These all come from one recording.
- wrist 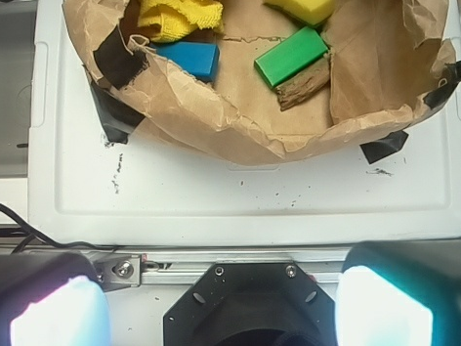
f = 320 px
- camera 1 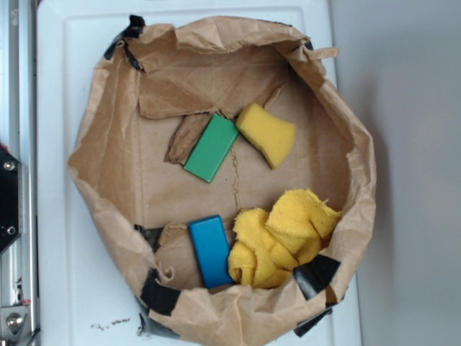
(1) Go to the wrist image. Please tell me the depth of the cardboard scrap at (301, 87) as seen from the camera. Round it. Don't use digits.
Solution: twenty-eight centimetres
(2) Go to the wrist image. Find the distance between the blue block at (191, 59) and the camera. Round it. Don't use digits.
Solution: twenty-eight centimetres
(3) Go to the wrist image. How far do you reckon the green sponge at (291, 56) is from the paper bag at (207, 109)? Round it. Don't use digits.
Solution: fifteen centimetres
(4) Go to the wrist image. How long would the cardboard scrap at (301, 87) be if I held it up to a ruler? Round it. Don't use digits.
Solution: five centimetres
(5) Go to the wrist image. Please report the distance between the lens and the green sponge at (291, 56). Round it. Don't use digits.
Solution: twenty-nine centimetres
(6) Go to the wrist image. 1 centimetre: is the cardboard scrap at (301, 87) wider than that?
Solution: yes
